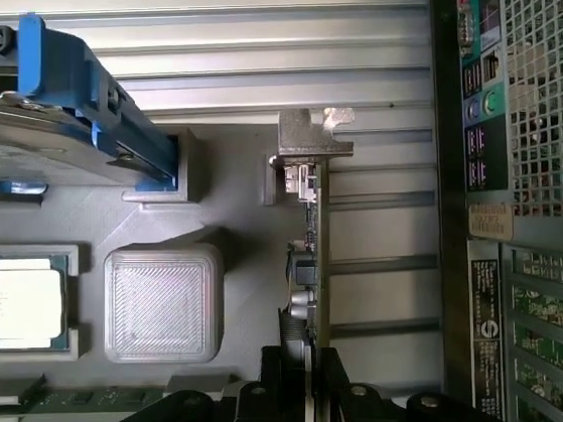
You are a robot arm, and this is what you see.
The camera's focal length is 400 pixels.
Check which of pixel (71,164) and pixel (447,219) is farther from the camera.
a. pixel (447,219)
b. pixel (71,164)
a
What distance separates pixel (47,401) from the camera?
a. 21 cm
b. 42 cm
a
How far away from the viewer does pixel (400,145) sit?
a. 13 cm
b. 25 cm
b
